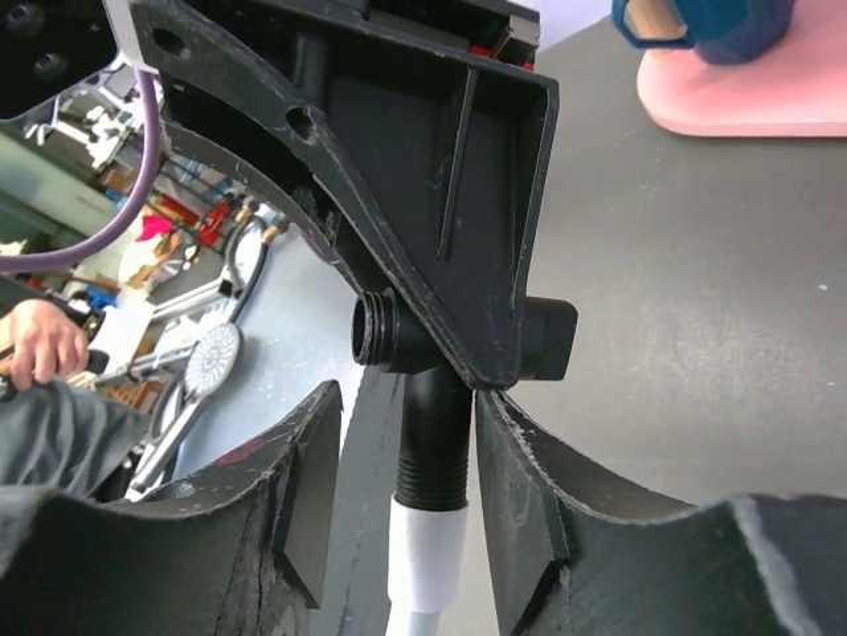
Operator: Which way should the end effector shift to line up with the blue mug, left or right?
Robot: To center on the blue mug, the arm must translate right.
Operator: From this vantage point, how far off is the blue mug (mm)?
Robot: The estimated depth of the blue mug from the camera is 372 millimeters.
